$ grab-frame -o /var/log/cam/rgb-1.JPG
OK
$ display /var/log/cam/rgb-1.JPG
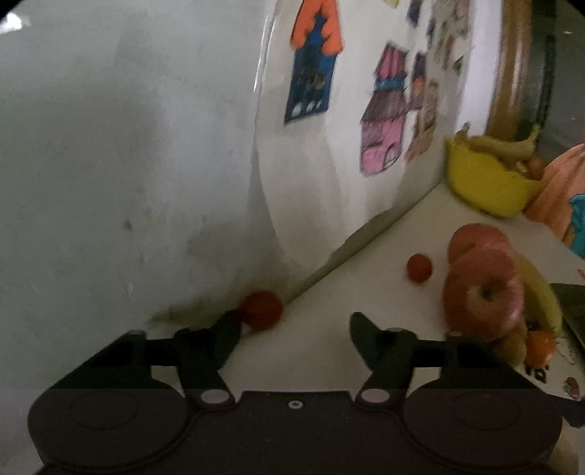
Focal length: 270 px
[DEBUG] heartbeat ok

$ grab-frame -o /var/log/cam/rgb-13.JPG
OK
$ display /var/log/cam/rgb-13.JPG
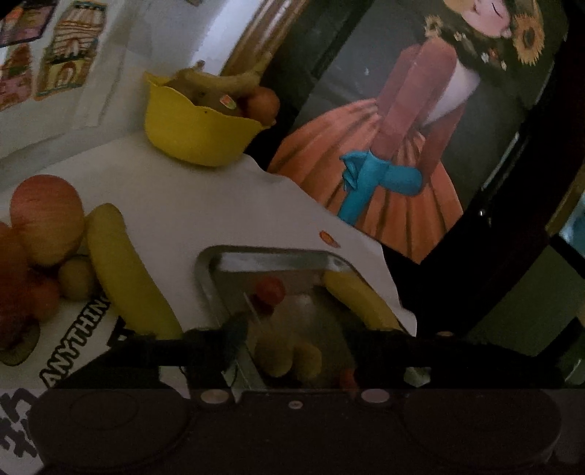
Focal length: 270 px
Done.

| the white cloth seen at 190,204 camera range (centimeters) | 30.1 |
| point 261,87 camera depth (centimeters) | 34.8 |
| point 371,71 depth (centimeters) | 58.9 |
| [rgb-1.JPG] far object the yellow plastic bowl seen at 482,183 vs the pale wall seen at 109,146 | yellow plastic bowl |
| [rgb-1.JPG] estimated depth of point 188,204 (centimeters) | 10.6 |
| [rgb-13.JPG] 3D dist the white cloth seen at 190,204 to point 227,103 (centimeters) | 14.0 |
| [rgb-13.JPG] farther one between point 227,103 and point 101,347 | point 227,103 |
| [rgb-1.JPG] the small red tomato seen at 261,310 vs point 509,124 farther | point 509,124 |
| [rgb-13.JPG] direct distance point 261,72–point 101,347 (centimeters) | 36.6 |
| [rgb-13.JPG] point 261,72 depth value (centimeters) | 31.6 |
